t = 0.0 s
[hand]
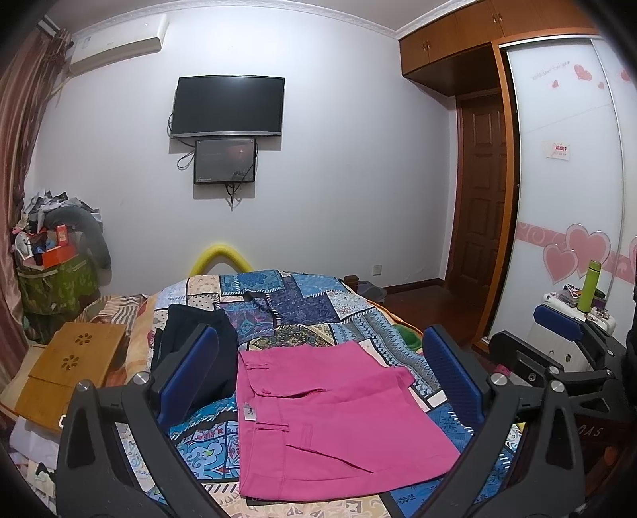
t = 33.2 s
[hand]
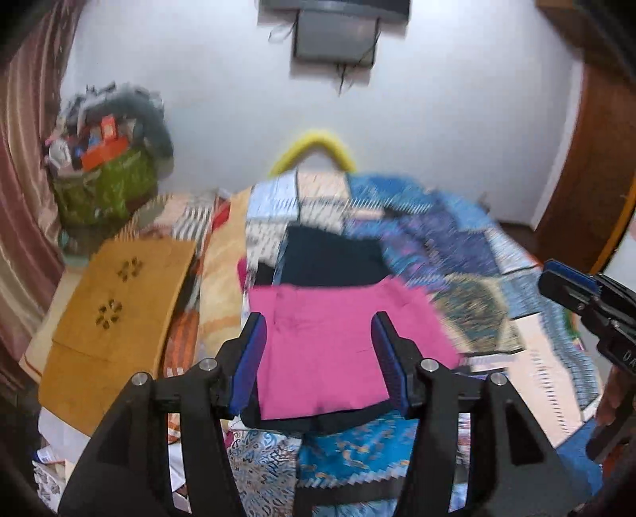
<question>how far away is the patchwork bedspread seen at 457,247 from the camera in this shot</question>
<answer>0.56m</answer>
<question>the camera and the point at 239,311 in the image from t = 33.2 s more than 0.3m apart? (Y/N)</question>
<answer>Y</answer>
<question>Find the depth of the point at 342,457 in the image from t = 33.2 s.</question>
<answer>0.22m</answer>
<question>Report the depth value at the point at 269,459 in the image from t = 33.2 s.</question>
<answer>0.23m</answer>
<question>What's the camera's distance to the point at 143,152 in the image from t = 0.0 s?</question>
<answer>1.20m</answer>
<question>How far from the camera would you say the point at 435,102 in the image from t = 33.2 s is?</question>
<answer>1.10m</answer>
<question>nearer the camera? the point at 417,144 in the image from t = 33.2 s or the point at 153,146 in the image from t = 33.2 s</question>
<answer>The point at 153,146 in the image from t = 33.2 s</answer>
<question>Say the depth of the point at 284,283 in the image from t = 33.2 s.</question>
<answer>0.35m</answer>
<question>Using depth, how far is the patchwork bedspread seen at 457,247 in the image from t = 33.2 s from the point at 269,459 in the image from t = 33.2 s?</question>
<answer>0.60m</answer>
